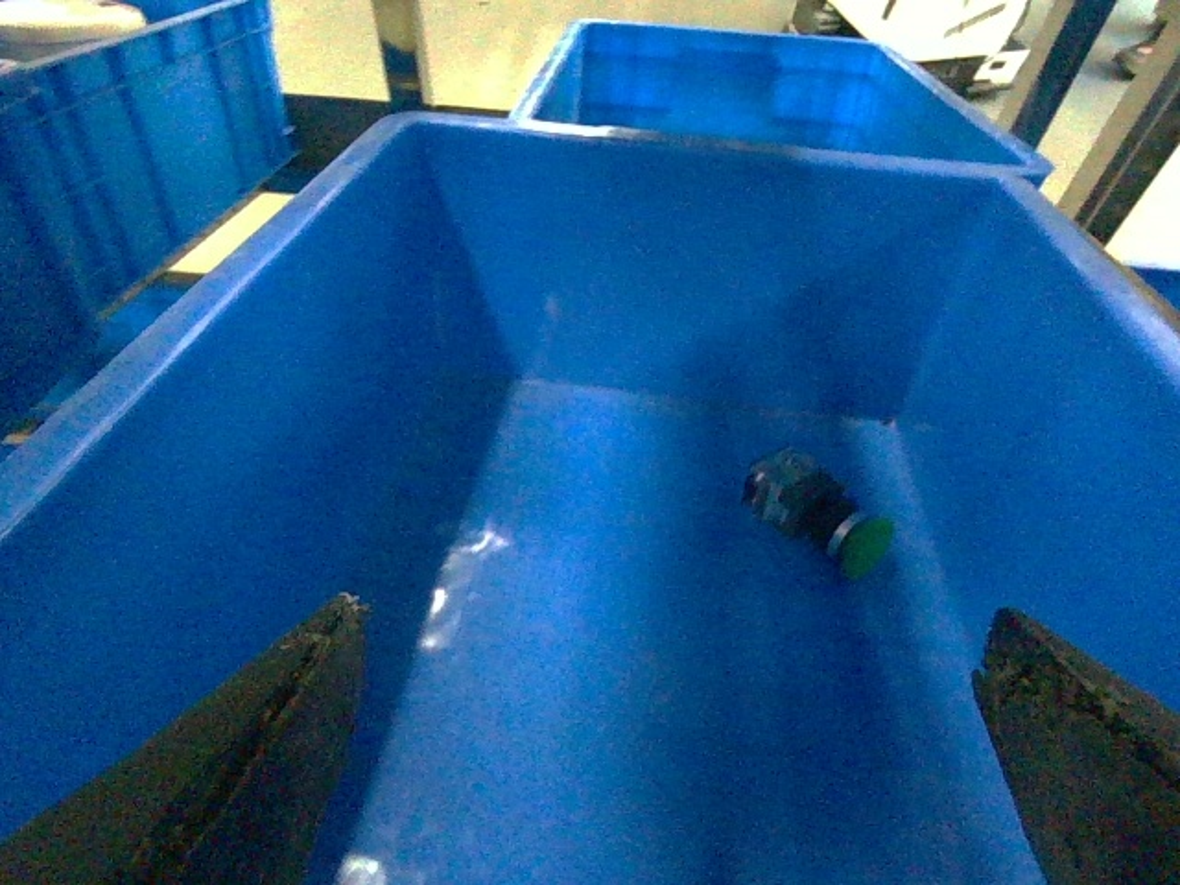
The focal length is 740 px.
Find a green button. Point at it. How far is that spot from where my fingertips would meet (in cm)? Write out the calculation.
Where the fingertips would meet: pixel (668, 625), depth ≈ 10.1 cm
Green button: pixel (823, 511), depth ≈ 39.1 cm
Forward = object depth − fingertip depth = 39.1 − 10.1 = 29.0 cm
Right of the fingertips ≈ 10.8 cm
Down from the fingertips ≈ 0.6 cm
Straight-line distance = √(forward² + right² + down²) = √(29.0² + 10.8² + 0.6²) = 31.0 cm
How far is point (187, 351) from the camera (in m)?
0.226
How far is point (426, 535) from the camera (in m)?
0.399
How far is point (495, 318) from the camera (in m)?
0.479
